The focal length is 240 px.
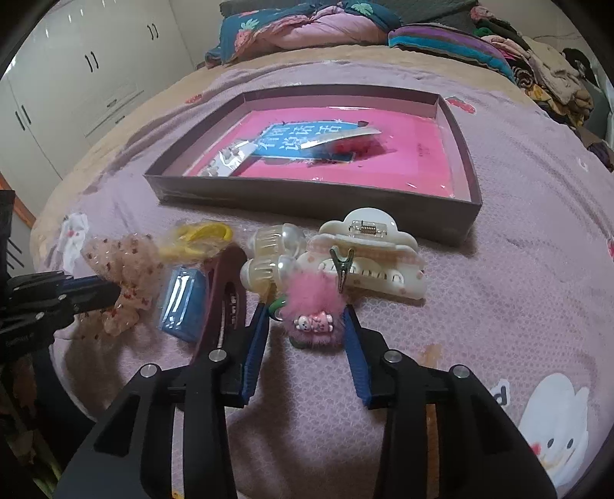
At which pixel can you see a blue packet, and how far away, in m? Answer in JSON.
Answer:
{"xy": [182, 298], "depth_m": 0.121}

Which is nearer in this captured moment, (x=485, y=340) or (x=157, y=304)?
(x=485, y=340)

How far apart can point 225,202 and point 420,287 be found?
161 mm

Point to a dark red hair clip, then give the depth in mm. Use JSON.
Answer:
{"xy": [226, 292], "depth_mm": 132}

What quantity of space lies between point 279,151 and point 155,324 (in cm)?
20.1

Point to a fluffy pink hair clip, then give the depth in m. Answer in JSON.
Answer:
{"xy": [313, 315], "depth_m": 0.109}

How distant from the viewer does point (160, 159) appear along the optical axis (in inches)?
8.59

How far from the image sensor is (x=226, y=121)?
0.30 m

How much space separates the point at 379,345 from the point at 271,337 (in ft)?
0.21

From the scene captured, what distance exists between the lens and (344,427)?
9.3 centimetres

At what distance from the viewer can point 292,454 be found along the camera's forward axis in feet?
0.29

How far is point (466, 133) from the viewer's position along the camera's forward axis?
0.21 metres

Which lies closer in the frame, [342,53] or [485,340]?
[485,340]

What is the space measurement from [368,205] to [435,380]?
0.347ft

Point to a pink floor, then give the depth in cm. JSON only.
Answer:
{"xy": [419, 157], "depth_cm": 19.6}

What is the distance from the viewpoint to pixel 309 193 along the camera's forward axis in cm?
14.7

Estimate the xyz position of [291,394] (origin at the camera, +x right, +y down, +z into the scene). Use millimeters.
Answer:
(-7, 74, 108)

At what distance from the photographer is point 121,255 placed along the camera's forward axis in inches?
5.07

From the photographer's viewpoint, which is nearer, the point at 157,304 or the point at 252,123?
the point at 157,304

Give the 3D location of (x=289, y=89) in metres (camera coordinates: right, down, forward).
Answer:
(-0.023, -0.244, 0.290)

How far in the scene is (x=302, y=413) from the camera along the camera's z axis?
0.10 metres
